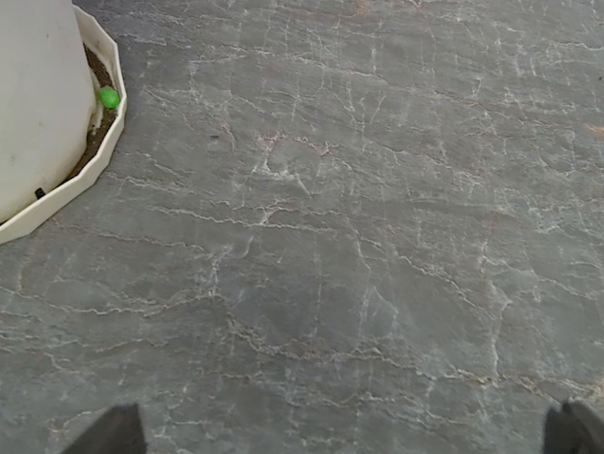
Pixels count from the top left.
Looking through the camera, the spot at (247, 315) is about 0.243 m away.
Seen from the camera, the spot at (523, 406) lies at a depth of 0.237 m.
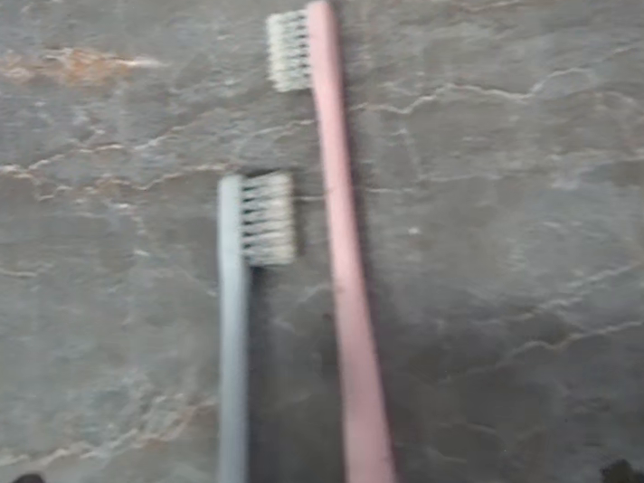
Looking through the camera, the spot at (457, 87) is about 0.143 m away.
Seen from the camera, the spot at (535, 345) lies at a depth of 0.129 m.
